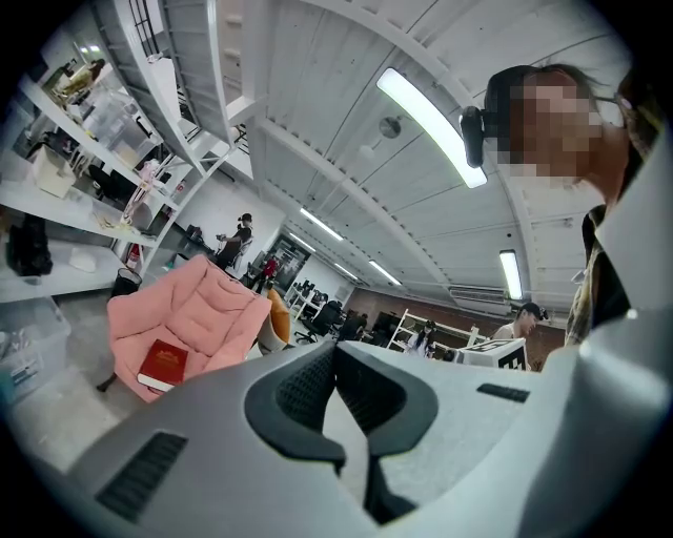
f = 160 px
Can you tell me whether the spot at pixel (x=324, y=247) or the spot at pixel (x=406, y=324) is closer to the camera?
The spot at pixel (x=406, y=324)
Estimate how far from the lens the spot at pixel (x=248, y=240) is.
~2.87 m
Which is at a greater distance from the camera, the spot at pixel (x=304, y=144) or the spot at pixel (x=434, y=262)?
The spot at pixel (x=434, y=262)
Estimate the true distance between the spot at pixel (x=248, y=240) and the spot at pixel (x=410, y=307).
~4.64 m
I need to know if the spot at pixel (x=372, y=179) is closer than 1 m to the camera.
No
